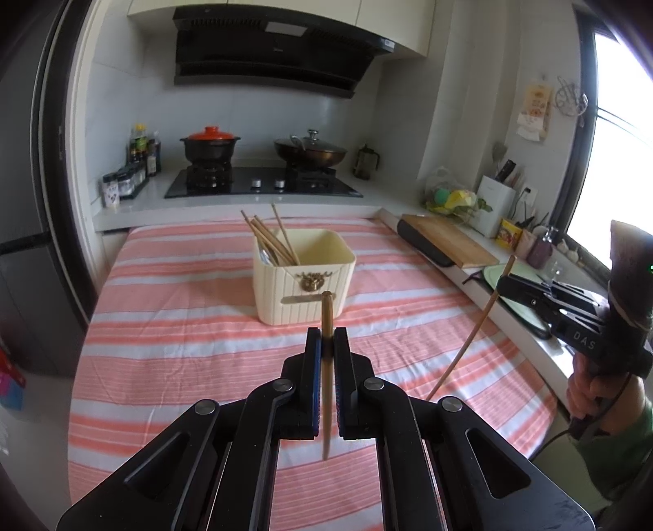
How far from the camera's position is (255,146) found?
114.7 centimetres

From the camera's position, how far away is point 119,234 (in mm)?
604

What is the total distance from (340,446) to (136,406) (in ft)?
0.943

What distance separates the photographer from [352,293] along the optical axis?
0.542 meters

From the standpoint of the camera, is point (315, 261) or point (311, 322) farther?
point (315, 261)

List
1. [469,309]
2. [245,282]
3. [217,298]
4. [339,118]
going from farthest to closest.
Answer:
[339,118]
[469,309]
[245,282]
[217,298]

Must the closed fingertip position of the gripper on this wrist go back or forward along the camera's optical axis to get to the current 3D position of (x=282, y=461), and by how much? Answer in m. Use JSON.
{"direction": "forward", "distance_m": 0.110}

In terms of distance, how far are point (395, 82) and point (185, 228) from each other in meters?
1.224

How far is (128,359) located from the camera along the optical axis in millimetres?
293

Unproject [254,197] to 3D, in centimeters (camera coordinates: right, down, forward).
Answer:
(-23.6, -24.5, 79.7)

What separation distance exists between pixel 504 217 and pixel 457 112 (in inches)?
20.76

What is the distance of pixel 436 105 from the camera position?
83.5 cm

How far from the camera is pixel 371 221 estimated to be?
0.915 metres

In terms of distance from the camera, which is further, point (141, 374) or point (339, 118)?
point (339, 118)

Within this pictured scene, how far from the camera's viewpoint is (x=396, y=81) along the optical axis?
1.010 meters

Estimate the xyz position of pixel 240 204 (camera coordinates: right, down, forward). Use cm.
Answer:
(-25.7, -19.9, 72.2)

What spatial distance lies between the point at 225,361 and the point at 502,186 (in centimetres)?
111.3

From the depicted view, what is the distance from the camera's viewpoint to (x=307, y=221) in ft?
2.660

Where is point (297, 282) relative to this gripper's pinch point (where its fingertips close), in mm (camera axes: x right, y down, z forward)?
(-42, -15, 261)

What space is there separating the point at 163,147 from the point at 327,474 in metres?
1.363

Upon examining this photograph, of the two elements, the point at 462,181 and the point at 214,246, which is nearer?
the point at 214,246

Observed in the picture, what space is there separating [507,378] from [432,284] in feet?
1.061

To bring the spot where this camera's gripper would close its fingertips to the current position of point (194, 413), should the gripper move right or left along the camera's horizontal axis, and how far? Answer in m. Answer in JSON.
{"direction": "left", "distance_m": 0.036}

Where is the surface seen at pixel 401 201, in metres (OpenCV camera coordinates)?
(0.343, -0.304, 1.052)

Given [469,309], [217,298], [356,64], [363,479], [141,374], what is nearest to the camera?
[363,479]

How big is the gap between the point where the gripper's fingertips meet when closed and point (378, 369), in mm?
302

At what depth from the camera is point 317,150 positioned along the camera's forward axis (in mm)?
886
